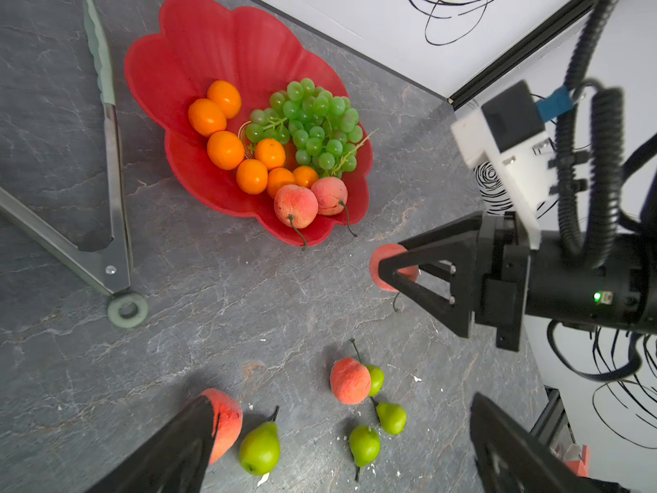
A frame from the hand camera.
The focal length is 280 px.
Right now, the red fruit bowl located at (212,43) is 33.6 centimetres from the gripper tips.
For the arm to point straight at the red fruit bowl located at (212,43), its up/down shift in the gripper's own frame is 13.7 centimetres up.
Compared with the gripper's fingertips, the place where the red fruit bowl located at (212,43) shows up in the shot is higher.
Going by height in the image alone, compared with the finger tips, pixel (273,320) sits higher.
